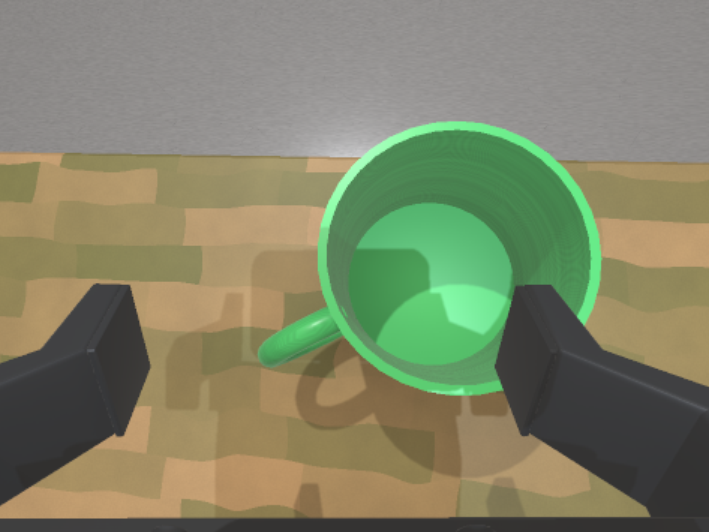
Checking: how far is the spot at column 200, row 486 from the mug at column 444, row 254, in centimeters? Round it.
Close to 17 cm.
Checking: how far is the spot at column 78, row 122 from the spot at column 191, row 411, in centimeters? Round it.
Close to 107 cm.
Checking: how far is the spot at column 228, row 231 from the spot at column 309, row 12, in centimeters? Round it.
Close to 99 cm.
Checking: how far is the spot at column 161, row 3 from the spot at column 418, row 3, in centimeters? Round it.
Close to 58 cm.
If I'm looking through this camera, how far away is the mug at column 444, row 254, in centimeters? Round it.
Maybe 25 cm.
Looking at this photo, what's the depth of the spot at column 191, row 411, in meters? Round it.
I'd estimate 0.26 m.
